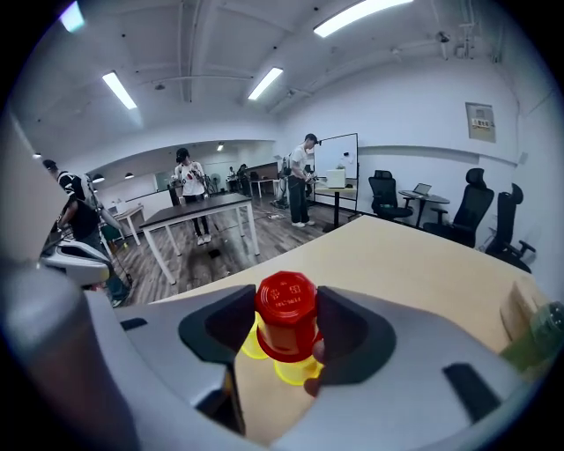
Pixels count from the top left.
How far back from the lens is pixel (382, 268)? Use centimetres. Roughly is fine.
32
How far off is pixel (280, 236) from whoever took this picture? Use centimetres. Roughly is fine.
219
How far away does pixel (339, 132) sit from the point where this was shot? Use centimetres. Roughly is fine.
253
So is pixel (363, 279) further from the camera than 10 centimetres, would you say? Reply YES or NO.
YES
